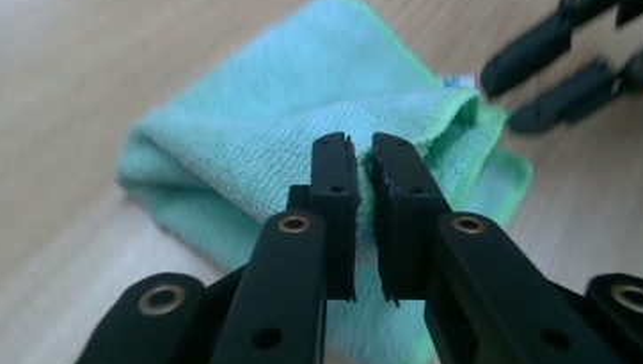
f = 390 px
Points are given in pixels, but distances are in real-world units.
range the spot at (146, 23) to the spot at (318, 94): 8.9 cm.
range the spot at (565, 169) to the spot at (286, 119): 15.5 cm.
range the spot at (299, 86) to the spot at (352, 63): 3.0 cm.
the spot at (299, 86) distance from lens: 17.6 cm.
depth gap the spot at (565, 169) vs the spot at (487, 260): 13.1 cm.
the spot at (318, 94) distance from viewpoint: 17.6 cm.
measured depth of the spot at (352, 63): 18.5 cm.
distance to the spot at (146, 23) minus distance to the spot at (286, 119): 5.5 cm.
